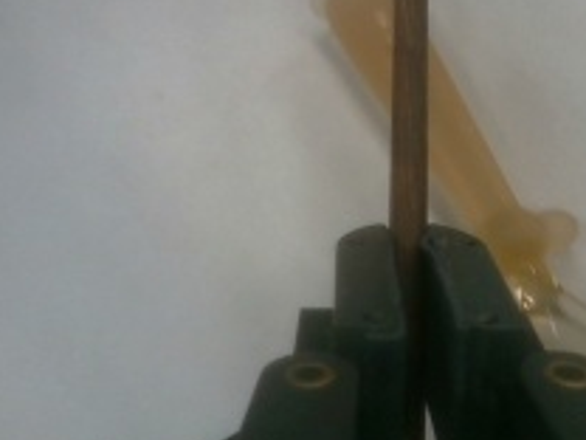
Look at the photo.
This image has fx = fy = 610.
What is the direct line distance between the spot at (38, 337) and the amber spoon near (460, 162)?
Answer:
0.10 m
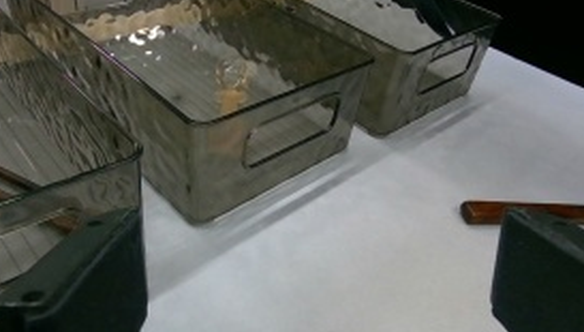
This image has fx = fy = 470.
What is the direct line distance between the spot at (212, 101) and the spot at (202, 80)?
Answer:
0.04 m
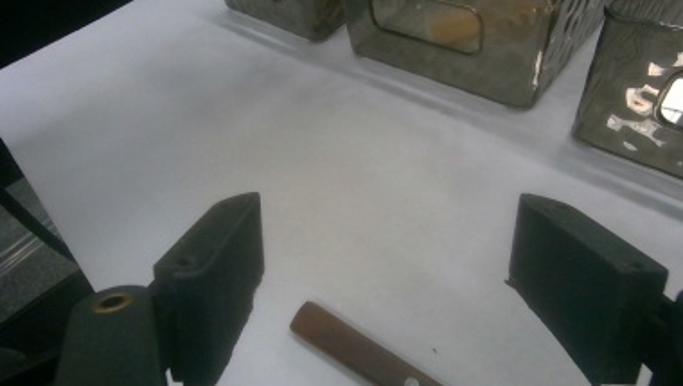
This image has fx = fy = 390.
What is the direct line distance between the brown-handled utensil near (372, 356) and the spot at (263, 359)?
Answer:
0.05 m
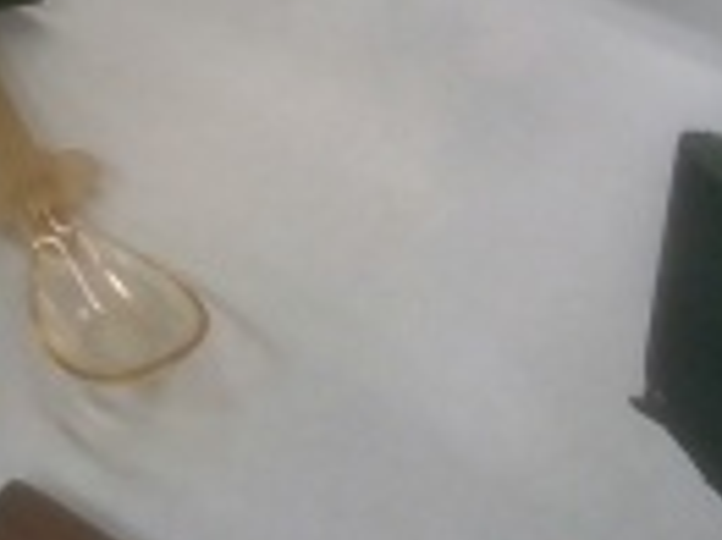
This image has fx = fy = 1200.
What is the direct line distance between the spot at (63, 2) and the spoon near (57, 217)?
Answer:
0.06 m
